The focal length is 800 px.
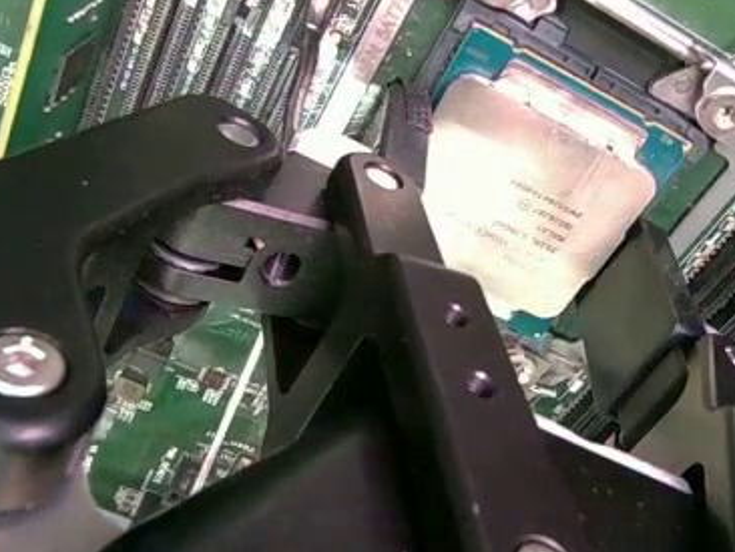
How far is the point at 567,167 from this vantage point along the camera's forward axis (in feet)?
0.467

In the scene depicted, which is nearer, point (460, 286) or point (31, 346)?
point (31, 346)

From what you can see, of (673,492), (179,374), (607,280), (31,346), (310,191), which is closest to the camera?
(31,346)

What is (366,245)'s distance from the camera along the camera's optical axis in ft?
0.325

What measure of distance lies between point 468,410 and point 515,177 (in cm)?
7.8

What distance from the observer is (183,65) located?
0.473ft

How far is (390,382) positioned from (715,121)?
0.085 meters

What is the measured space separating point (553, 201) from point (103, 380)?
98mm

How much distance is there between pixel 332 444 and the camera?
0.076 m

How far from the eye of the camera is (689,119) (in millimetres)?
138

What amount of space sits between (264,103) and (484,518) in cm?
10.0

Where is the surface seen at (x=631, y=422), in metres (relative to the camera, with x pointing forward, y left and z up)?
(0.127, -0.043, -0.024)

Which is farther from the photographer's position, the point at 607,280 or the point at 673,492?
the point at 607,280

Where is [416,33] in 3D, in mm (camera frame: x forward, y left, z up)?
(136, -9, 42)

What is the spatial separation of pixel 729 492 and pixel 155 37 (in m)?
0.116

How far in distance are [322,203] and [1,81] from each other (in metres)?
0.078

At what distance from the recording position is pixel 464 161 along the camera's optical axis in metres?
0.145

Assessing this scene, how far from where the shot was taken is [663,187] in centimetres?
14.6

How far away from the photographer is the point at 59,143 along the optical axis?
0.303ft

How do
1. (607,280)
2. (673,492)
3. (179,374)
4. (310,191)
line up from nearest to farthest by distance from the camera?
(673,492)
(310,191)
(607,280)
(179,374)

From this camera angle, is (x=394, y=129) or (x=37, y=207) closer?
(x=37, y=207)

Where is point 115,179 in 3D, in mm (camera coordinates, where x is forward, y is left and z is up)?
(91, 28, 11)

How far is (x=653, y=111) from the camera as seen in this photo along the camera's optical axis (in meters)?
0.137
